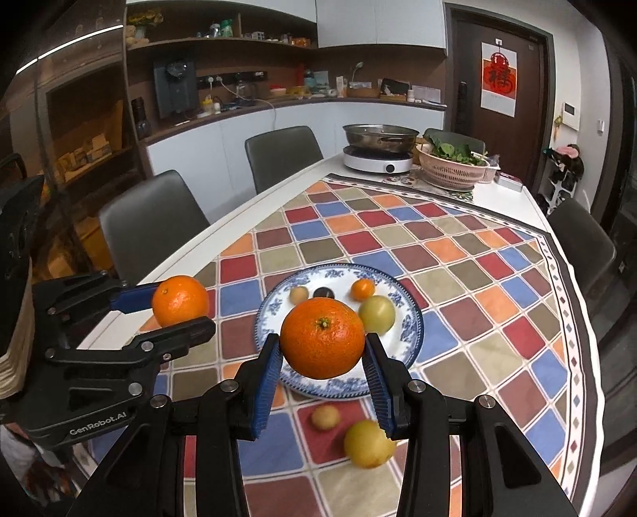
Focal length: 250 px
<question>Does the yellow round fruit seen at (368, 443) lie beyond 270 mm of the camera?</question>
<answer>No.</answer>
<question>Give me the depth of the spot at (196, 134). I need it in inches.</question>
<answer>33.1 in.</answer>
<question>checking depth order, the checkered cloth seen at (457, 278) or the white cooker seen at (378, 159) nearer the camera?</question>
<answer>The checkered cloth.</answer>
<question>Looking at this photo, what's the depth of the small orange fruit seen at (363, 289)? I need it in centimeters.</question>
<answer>33.0 cm.</answer>
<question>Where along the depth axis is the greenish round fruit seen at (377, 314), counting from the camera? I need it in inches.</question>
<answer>11.0 in.</answer>
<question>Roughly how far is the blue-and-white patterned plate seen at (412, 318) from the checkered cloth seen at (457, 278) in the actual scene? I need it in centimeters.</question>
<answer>13.8 cm.</answer>
